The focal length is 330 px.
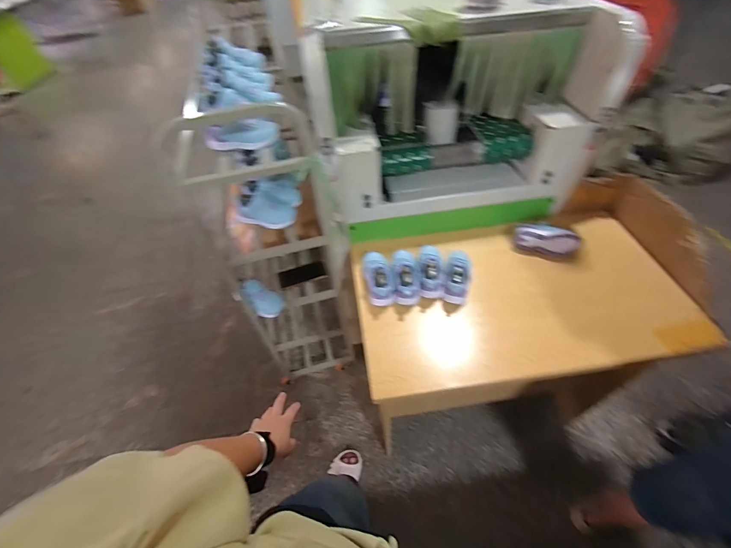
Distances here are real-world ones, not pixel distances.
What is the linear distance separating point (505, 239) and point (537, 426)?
816 millimetres

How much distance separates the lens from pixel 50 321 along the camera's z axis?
192.6 cm

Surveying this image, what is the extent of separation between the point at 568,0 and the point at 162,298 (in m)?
2.190

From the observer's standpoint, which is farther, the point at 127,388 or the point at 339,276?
the point at 127,388

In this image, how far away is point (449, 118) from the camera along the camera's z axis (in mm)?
942

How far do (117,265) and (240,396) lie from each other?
3.957 feet

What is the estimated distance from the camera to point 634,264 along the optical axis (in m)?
0.869

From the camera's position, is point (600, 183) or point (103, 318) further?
point (103, 318)

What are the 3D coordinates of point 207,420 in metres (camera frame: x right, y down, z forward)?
(-0.732, 0.682, 1.550)

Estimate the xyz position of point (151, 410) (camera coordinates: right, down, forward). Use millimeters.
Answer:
(-972, 621, 1515)

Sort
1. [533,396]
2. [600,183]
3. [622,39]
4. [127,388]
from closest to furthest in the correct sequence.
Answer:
[622,39] → [600,183] → [533,396] → [127,388]

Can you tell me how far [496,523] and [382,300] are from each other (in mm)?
966

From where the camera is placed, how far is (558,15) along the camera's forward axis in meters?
0.764

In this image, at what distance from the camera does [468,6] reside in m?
0.794

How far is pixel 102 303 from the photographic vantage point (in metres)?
1.973

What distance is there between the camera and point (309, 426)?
1.423 m

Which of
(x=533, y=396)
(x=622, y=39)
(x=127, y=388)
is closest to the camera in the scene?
(x=622, y=39)

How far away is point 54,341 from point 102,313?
26.4 cm

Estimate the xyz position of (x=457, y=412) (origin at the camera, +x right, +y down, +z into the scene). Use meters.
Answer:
(0.406, 0.609, 1.457)

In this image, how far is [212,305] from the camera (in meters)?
1.894

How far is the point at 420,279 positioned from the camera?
846 mm

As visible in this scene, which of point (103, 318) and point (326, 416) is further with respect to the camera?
point (103, 318)

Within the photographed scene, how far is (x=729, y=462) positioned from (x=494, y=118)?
939 millimetres
